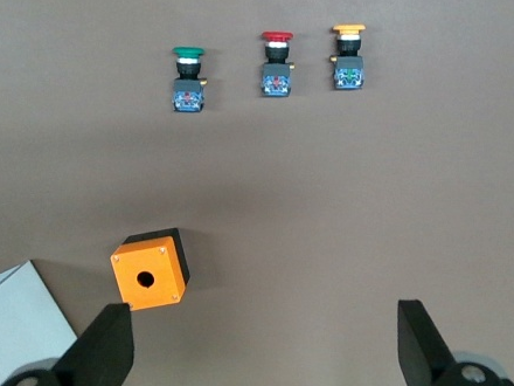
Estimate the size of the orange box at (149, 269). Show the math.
Actual size ≈ 9.3 cm
Opposite edges: (143, 234), (157, 306)
Size in the image = √((157 − 143)² + (306 − 234)²) = 73 px
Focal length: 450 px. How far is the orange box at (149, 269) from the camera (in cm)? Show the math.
Depth = focal length × actual size ÷ size in the image = 450 × 9.3 ÷ 73 = 57.3 cm
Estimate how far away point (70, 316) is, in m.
0.637
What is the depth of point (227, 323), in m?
0.644
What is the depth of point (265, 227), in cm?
61.6
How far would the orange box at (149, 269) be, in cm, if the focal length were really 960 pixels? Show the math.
Depth = focal length × actual size ÷ size in the image = 960 × 9.3 ÷ 73 = 122.3 cm
